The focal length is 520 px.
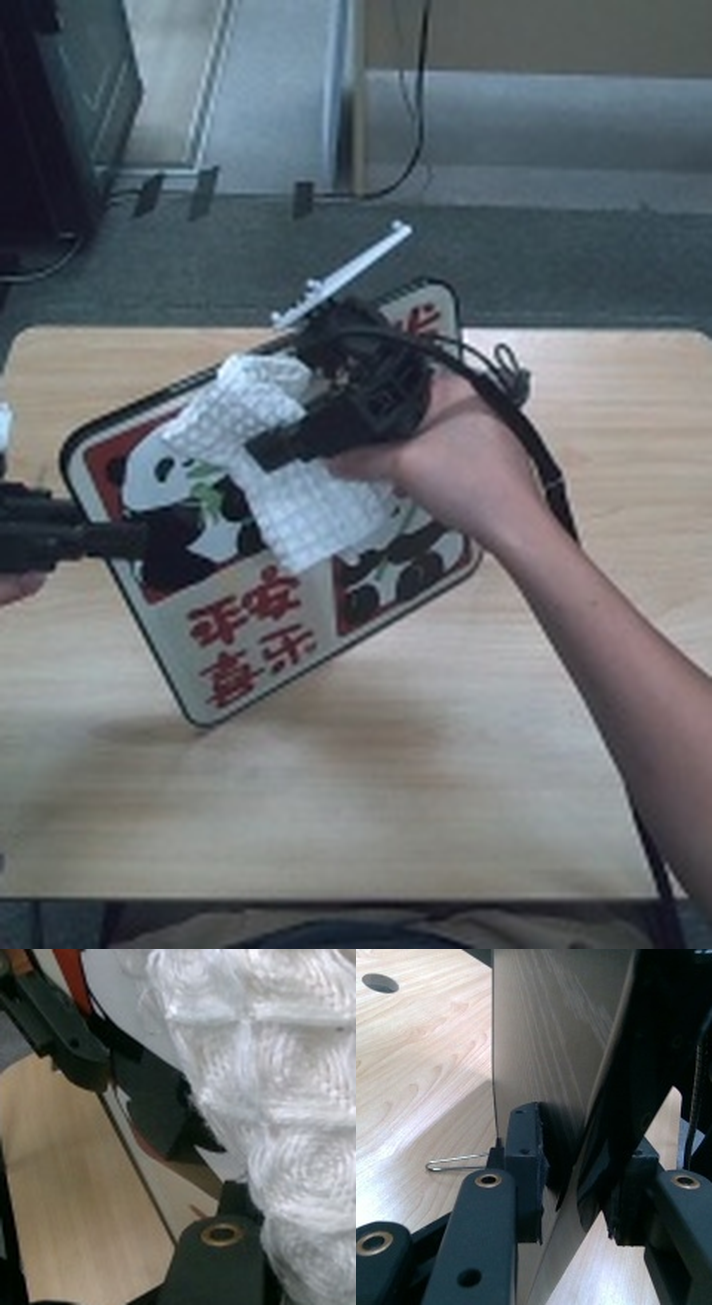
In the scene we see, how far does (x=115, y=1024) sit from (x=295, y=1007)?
11.9cm

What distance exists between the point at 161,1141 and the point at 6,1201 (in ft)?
0.979

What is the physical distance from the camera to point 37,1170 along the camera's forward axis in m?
0.461

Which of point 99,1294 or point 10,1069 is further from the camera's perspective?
point 10,1069

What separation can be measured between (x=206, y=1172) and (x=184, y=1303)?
0.460 ft

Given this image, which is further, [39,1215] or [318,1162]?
[39,1215]

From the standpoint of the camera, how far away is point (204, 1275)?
0.216 feet

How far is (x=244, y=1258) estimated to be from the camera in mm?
68

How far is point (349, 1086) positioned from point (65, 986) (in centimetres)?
13.4

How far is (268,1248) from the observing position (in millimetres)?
70

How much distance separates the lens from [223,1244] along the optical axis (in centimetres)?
7.2

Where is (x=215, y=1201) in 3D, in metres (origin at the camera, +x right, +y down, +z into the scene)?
(0.016, 0.031, 0.217)

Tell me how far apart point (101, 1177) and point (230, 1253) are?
14.47 inches

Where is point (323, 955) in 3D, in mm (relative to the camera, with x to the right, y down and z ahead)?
(18, -21, 61)

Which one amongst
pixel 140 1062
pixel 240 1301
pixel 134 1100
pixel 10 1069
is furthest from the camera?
pixel 10 1069

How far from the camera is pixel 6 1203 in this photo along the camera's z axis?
1.556 ft

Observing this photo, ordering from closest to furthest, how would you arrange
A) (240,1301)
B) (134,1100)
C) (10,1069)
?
1. (240,1301)
2. (134,1100)
3. (10,1069)

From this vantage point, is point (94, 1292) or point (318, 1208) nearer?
point (318, 1208)

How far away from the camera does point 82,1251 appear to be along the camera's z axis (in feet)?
1.346

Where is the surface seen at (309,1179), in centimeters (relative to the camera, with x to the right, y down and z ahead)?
(1.7, 0.7, 6.4)

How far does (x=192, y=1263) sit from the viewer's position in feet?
0.226

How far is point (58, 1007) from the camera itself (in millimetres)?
178
